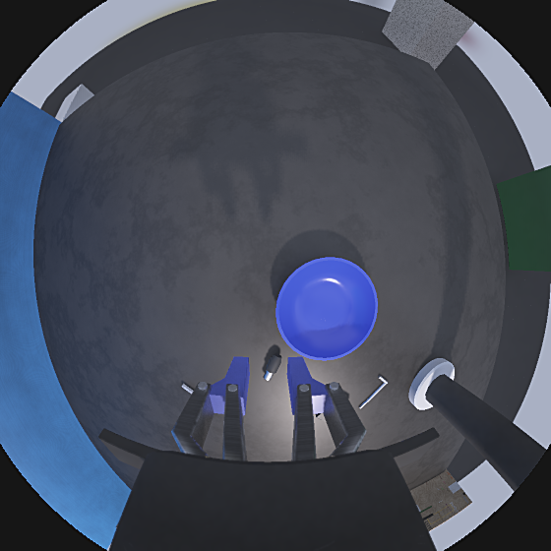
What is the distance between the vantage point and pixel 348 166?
21.3cm

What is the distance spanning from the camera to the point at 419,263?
0.218m

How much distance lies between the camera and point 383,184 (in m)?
0.214

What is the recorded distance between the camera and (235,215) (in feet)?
0.714

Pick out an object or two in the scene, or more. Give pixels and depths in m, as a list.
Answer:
- bowl (327, 308): 0.218 m
- plug (273, 366): 0.211 m
- hex key (385, 382): 0.222 m

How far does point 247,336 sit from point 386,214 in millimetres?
225

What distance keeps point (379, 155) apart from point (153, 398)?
1.592 feet

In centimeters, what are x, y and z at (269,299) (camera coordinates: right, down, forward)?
(-0.7, 2.7, 22.2)

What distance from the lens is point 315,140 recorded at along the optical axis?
0.696 feet

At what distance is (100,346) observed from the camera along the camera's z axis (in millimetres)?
228

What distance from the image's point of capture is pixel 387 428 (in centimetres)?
23.1

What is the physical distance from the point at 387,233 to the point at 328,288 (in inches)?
4.05

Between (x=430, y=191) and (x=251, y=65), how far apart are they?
35.5 cm

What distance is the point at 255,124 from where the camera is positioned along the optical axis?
212 mm

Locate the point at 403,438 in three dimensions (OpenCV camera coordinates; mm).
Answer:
(241, 306, 233)
